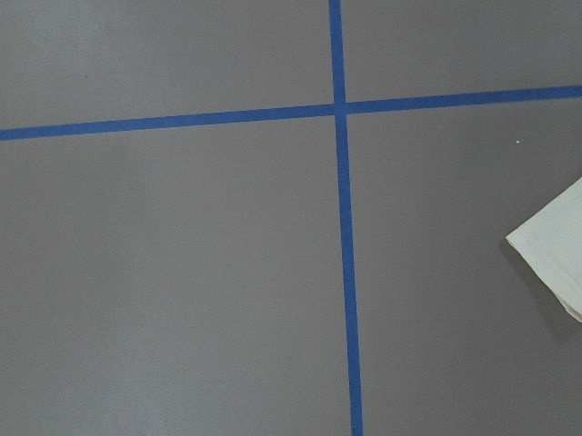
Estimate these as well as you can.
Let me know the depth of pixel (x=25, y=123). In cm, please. about 38 centimetres
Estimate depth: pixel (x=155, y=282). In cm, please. about 38 centimetres
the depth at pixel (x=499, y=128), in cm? about 35 centimetres
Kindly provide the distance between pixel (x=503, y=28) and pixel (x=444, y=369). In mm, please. about 287 millimetres
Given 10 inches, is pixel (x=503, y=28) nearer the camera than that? no
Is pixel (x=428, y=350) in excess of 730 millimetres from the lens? no
